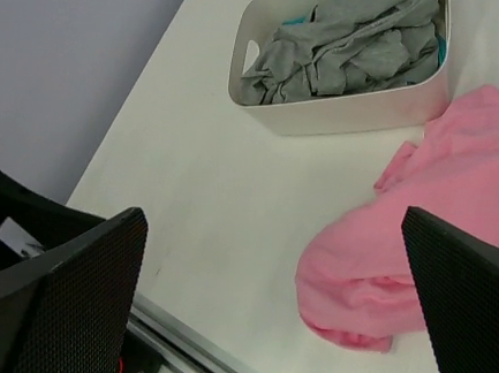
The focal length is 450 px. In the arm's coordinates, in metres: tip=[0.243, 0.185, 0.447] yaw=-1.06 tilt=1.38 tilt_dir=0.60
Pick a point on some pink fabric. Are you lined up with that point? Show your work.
Pink fabric: pixel (491, 169)
Where the gripper would land if lowered vertically: (445, 336)
Offset right in the image ≈ 0.081 m
Offset up in the image ≈ 0.139 m
Image right, in the arm's axes = (cos(yaw), sin(yaw)) = (cos(-1.06), sin(-1.06)) = (0.489, -0.872)
Image up, in the arm's axes = (-sin(yaw), cos(yaw)) = (0.872, 0.489)
Move = offset right × image right + offset up × image up = 0.081 × (0.489, -0.872) + 0.139 × (0.872, 0.489) = (0.161, -0.003) m
New position = tip + move = (0.243, 0.185) + (0.161, -0.003) = (0.404, 0.182) m
Length of the move = √(0.161² + (-0.003)²) = 0.161 m
Lined up (within 0.02 m)? 0.161 ≥ 0.02, so no
